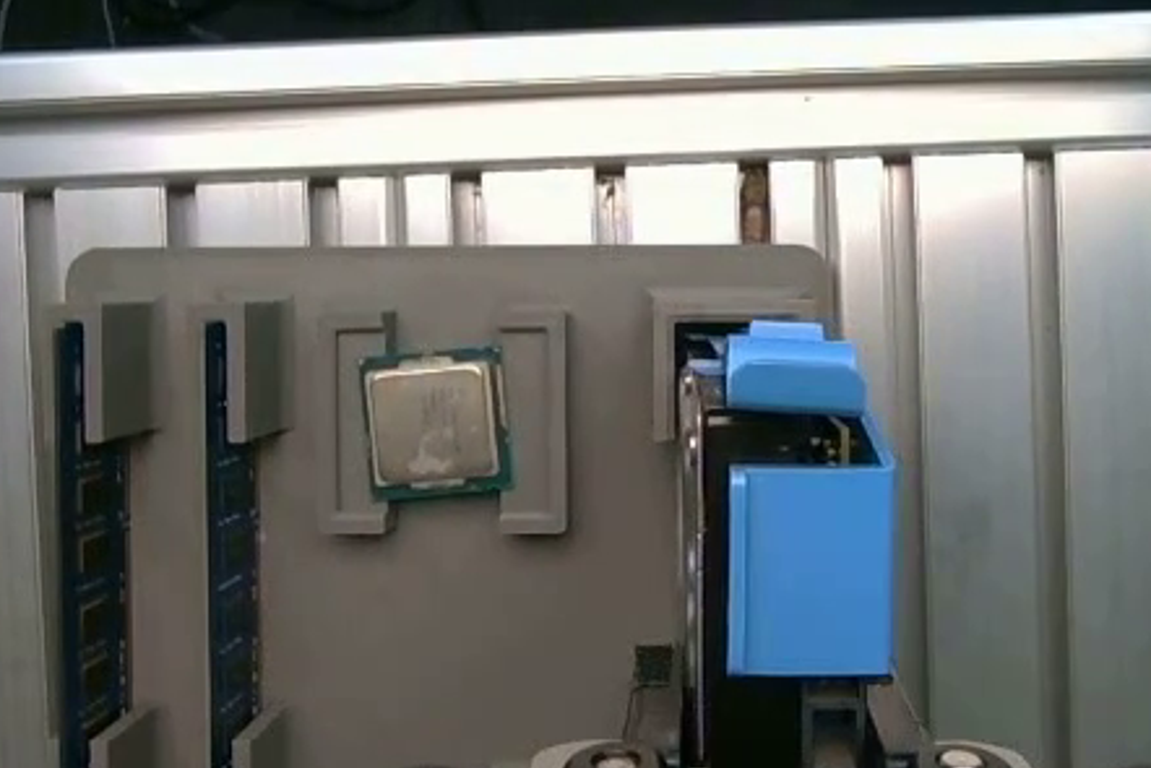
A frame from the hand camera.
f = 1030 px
Distance (the grey parts tray located at [446, 631], the processor chip located at [436, 423]): 59 millimetres
the processor chip located at [436, 423] width across: 35 millimetres
viewer distance to the processor chip located at [436, 423]: 266 millimetres
